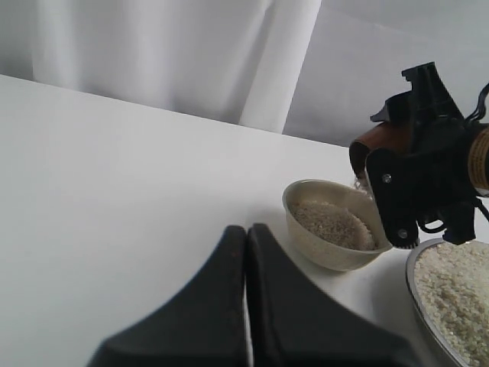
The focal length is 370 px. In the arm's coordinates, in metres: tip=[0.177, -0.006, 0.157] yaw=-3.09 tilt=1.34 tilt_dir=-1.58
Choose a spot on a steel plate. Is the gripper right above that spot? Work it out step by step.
Steel plate: at (419, 293)
Where the gripper would land: below the picture
Error right in the picture ≈ 0.199 m
Error up in the picture ≈ 0.138 m
Picture right, in the arm's axes = (cos(yaw), sin(yaw)) = (cos(-3.09), sin(-3.09)) = (-0.999, -0.052)
Picture up, in the arm's axes = (-sin(yaw), cos(yaw)) = (0.052, -0.999)
Move = error right × picture right + error up × picture up = 0.199 × (-0.999, -0.052) + 0.138 × (0.052, -0.999) = (-0.192, -0.148) m
Target = tip + move = (0.177, -0.006) + (-0.192, -0.148) = (-0.015, -0.154) m
Distance to move = √((-0.192)² + (-0.148)²) = 0.242 m
Lined up (within 0.02 m)? 0.242 ≥ 0.02, so no
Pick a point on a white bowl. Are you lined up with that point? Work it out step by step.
White bowl: at (325, 253)
Where the gripper would land: below the picture
Error right in the picture ≈ 0.119 m
Error up in the picture ≈ 0.175 m
Picture right, in the arm's axes = (cos(yaw), sin(yaw)) = (cos(-3.09), sin(-3.09)) = (-0.999, -0.052)
Picture up, in the arm's axes = (-sin(yaw), cos(yaw)) = (0.052, -0.999)
Move = error right × picture right + error up × picture up = 0.119 × (-0.999, -0.052) + 0.175 × (0.052, -0.999) = (-0.110, -0.181) m
Target = tip + move = (0.177, -0.006) + (-0.110, -0.181) = (0.067, -0.187) m
Distance to move = √((-0.110)² + (-0.181)²) = 0.212 m
Lined up (within 0.02 m)? 0.212 ≥ 0.02, so no
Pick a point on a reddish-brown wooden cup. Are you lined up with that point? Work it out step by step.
Reddish-brown wooden cup: at (372, 142)
Where the gripper would land: below the picture
Error right in the picture ≈ 0.124 m
Error up in the picture ≈ 0.199 m
Picture right, in the arm's axes = (cos(yaw), sin(yaw)) = (cos(-3.09), sin(-3.09)) = (-0.999, -0.052)
Picture up, in the arm's axes = (-sin(yaw), cos(yaw)) = (0.052, -0.999)
Move = error right × picture right + error up × picture up = 0.124 × (-0.999, -0.052) + 0.199 × (0.052, -0.999) = (-0.114, -0.205) m
Target = tip + move = (0.177, -0.006) + (-0.114, -0.205) = (0.063, -0.211) m
Distance to move = √((-0.114)² + (-0.205)²) = 0.235 m
Lined up (within 0.02 m)? 0.235 ≥ 0.02, so no
